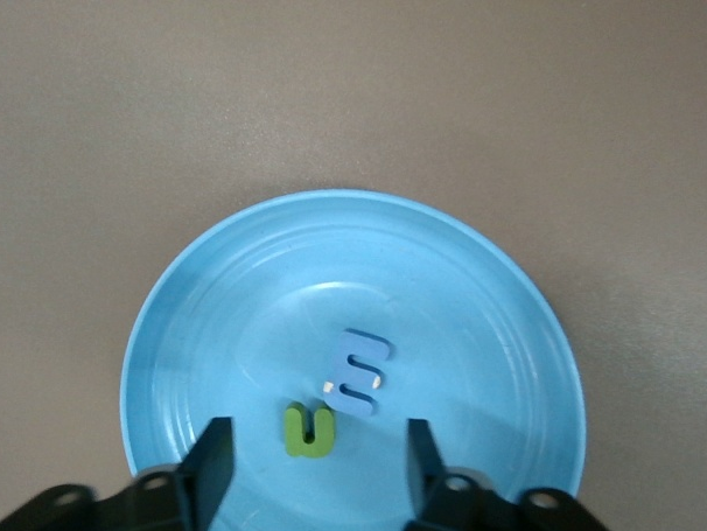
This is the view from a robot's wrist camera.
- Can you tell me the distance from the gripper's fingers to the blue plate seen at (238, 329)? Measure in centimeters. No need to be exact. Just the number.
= 7
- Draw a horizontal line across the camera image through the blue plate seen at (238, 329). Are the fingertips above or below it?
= below
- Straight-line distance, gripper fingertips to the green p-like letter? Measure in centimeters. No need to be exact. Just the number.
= 5
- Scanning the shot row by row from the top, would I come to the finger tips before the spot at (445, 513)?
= yes
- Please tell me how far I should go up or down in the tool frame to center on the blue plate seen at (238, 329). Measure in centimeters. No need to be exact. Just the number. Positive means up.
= 4
